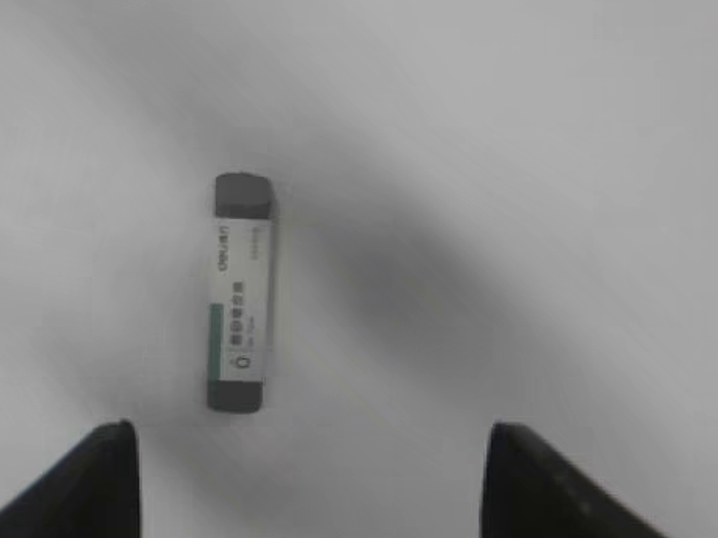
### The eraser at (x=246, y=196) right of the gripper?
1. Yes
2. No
2

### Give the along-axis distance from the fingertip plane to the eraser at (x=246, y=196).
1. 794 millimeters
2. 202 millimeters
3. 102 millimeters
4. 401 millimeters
3

